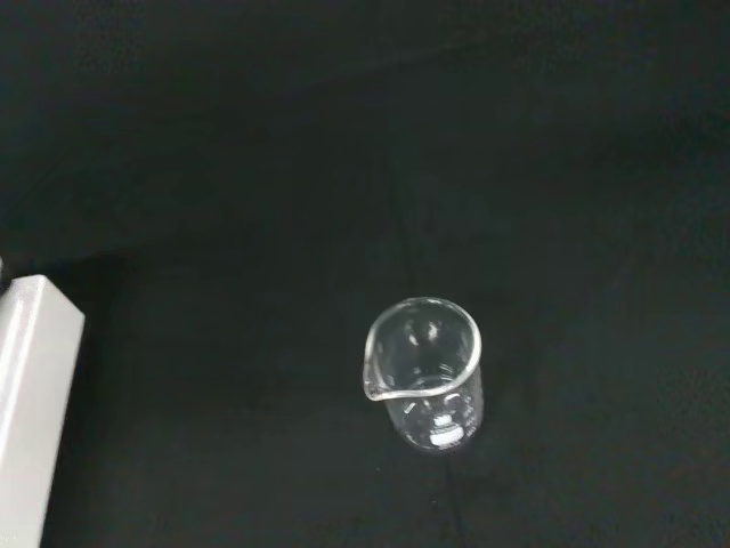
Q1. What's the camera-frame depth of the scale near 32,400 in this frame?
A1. 15.6 inches

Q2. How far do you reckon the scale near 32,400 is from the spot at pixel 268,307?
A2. 5.7 inches

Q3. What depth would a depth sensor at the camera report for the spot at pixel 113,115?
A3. 23.6 inches

